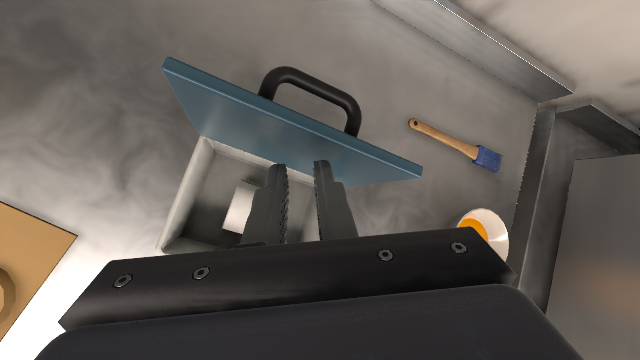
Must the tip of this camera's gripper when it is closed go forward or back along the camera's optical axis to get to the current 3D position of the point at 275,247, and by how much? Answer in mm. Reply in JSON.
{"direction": "back", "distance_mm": 88}

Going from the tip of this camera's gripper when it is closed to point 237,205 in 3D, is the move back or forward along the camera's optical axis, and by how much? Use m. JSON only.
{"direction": "forward", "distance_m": 0.119}

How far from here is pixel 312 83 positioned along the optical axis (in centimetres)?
16.2

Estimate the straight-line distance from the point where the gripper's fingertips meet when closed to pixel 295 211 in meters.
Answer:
0.205

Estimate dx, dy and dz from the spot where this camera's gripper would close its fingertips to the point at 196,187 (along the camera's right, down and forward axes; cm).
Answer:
(-13.6, 1.2, 14.3)

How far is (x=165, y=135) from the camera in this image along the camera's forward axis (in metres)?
0.326

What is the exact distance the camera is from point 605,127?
53.9 centimetres

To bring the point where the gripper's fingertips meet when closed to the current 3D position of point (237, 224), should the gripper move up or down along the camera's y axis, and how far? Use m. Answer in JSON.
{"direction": "down", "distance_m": 0.053}

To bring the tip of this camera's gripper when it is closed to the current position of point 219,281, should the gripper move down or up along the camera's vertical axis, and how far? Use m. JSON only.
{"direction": "down", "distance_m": 0.029}

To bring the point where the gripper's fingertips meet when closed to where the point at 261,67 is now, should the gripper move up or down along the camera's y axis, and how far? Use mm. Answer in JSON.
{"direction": "up", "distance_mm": 158}

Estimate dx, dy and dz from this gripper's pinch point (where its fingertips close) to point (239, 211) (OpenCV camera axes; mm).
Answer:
(-77, 38, 119)

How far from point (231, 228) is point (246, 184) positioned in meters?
0.054

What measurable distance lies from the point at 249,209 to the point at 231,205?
2.0 centimetres

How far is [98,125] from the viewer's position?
30.5 centimetres

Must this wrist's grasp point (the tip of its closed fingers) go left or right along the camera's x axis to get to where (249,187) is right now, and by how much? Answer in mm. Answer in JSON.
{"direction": "left", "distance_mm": 71}

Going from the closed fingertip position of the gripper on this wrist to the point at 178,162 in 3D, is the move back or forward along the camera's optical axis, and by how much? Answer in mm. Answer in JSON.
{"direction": "forward", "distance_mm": 165}

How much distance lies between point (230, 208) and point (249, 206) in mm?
20

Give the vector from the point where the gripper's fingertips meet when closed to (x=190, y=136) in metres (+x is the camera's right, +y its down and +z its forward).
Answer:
(-0.158, -0.054, 0.171)

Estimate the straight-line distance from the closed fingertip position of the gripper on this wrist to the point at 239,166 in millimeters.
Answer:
203

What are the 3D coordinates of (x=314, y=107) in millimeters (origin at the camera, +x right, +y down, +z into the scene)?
(-8, -110, 386)
